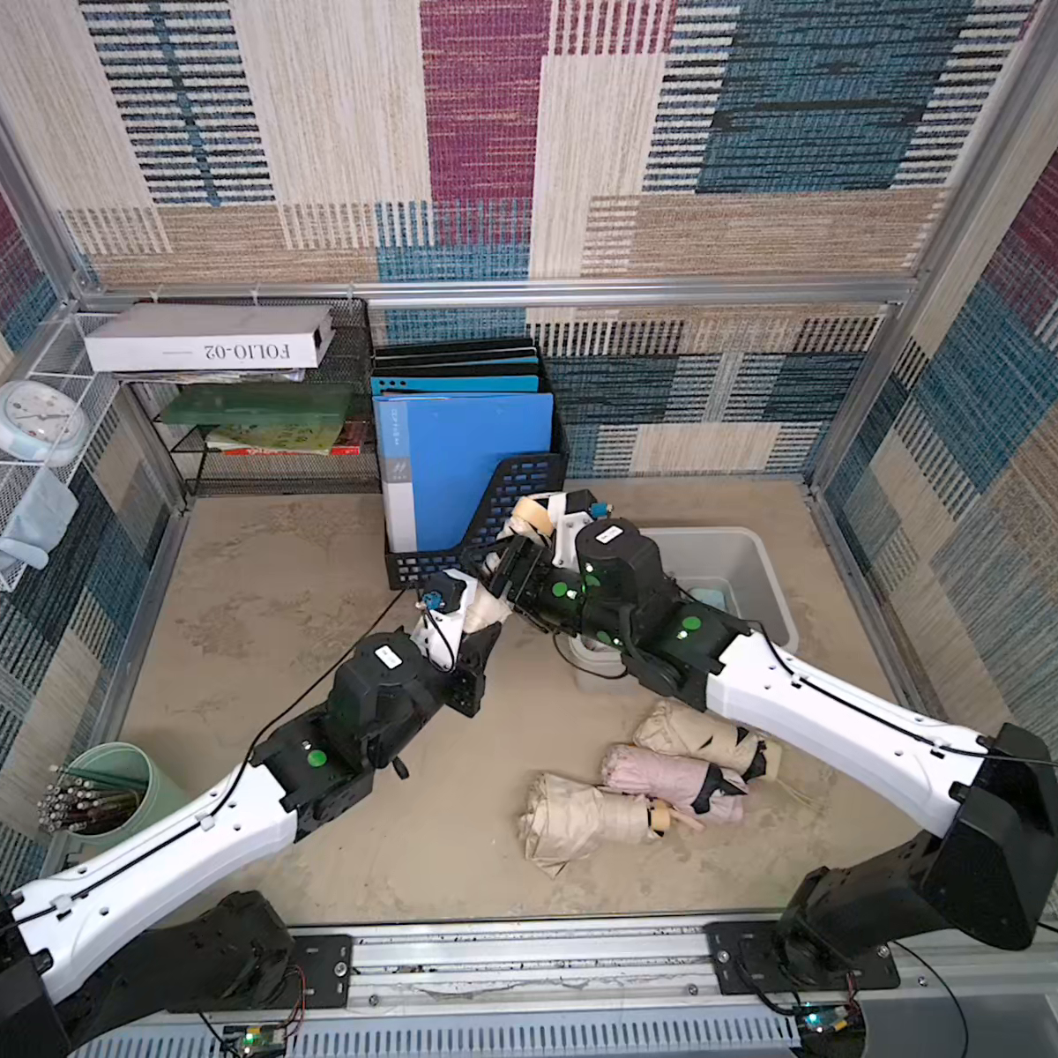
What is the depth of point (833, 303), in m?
1.004
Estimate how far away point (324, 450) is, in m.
0.986
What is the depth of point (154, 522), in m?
1.200
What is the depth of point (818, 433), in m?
1.203
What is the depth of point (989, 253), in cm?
85.6
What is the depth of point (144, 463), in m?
1.162
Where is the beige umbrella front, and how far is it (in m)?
(562, 820), 0.796 m
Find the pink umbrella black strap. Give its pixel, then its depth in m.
(711, 793), 0.826 m
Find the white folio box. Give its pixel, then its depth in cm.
(147, 332), 82.3 cm
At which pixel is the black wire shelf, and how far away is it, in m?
(232, 433), 1.026 m
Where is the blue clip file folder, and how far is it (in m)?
(440, 455), 0.942 m
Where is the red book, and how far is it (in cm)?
(350, 441), 103.8 cm
